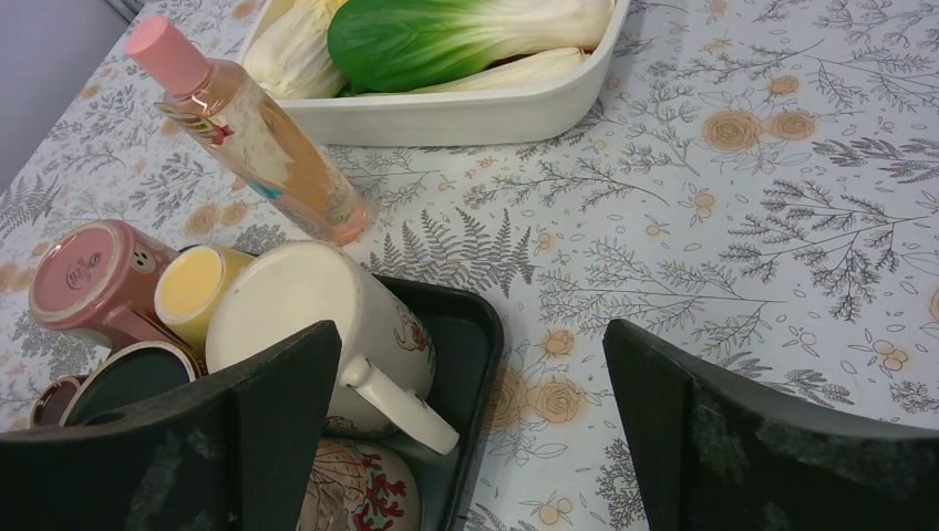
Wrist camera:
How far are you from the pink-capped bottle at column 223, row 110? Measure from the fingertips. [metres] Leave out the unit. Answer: 0.232
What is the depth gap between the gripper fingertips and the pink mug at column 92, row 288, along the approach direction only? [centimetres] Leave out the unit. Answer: 11.0
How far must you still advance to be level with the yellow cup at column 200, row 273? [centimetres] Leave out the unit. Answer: 11.5
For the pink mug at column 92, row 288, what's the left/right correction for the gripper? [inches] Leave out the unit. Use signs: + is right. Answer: -9.9
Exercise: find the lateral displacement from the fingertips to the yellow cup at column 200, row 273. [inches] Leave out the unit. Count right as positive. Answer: -7.0
